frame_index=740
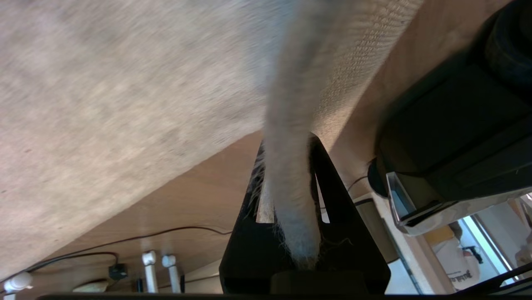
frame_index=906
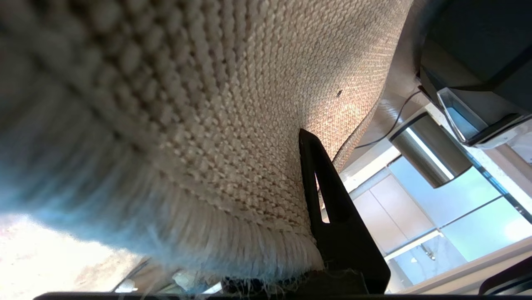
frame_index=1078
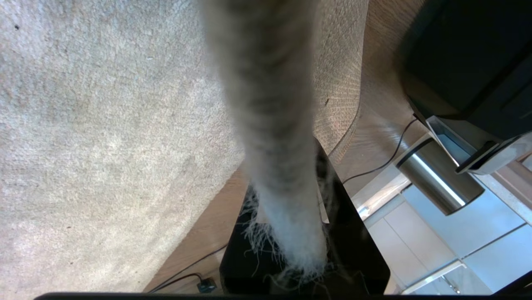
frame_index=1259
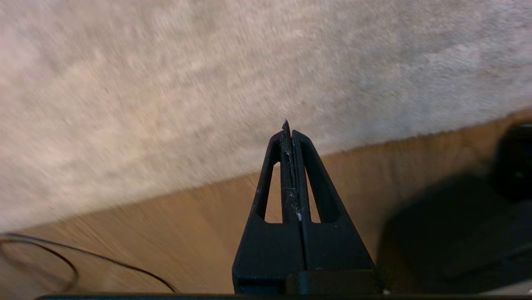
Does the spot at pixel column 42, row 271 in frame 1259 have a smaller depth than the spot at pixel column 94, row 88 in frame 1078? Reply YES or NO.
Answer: NO
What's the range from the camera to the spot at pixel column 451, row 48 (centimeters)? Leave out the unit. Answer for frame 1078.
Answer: 37.9
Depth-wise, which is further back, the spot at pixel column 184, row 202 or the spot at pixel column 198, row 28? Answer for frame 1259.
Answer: spot at pixel column 184, row 202
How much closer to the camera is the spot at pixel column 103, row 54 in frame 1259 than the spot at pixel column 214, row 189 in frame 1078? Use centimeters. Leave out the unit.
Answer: 8.3
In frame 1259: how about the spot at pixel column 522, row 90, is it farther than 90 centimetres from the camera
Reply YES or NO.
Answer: NO
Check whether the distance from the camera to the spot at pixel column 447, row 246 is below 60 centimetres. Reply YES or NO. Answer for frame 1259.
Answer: YES
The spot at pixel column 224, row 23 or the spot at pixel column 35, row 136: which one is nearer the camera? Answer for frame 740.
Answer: spot at pixel column 224, row 23
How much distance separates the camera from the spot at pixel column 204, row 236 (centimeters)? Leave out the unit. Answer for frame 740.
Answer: 95.6
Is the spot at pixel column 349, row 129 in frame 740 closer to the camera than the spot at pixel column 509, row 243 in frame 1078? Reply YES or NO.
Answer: YES
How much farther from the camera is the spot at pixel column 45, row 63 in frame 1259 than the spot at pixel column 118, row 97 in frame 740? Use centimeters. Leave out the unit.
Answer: 11.5
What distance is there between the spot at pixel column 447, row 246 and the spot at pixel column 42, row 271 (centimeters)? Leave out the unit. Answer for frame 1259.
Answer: 98.6
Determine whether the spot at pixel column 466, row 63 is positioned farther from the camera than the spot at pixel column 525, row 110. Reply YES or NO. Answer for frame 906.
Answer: YES
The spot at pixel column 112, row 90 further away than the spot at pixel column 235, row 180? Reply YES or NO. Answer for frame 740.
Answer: NO
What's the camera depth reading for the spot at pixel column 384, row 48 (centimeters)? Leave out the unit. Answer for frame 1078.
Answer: 44.1
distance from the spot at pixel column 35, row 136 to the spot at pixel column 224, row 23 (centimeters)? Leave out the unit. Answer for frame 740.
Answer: 25.6
